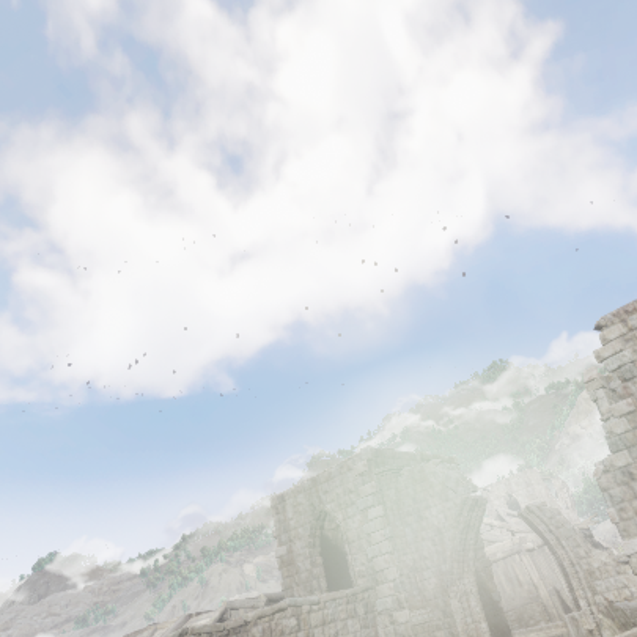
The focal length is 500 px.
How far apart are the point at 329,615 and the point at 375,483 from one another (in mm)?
4516

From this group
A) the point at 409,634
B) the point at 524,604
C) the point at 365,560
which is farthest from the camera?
the point at 524,604

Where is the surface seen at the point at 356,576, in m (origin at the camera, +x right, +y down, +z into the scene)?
(1.40, 9.23, 17.07)

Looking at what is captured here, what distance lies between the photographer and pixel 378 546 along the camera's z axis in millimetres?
16616

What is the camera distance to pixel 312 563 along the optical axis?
737 inches

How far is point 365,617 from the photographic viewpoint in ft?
51.4

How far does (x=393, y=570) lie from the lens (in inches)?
627

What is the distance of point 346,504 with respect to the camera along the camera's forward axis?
1827 cm

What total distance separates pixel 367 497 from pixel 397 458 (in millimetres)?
2223

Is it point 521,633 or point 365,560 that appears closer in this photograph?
point 521,633

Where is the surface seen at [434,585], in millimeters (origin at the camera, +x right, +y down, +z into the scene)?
(3794, 8698, 15186)

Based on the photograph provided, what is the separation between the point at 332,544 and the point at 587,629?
50.1ft

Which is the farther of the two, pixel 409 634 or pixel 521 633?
pixel 409 634

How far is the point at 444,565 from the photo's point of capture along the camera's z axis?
15146 millimetres

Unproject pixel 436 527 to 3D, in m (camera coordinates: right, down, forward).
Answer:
(3.95, 6.99, 15.73)

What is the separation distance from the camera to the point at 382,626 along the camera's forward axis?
51.6 ft

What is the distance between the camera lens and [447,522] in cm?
1549

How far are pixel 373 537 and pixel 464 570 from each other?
343 cm

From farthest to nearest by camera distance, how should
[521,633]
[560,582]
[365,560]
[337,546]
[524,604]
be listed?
[560,582], [524,604], [337,546], [365,560], [521,633]

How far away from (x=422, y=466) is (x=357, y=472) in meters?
2.62

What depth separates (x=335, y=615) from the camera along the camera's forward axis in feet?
49.2

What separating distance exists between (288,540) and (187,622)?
994 cm

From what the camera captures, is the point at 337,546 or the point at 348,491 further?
the point at 337,546
